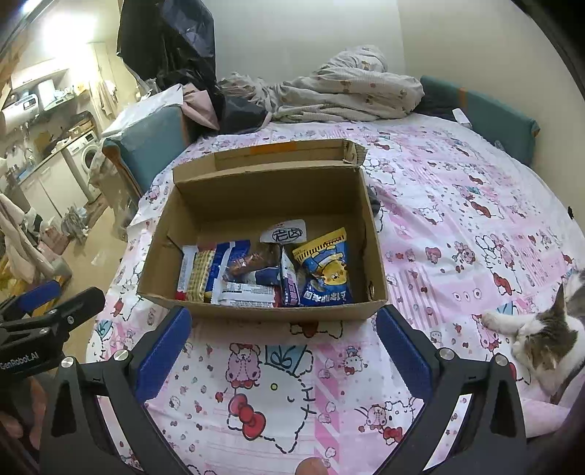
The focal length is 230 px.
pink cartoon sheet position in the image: 456,227
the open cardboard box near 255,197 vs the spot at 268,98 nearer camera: open cardboard box near 255,197
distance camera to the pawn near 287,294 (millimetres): not in view
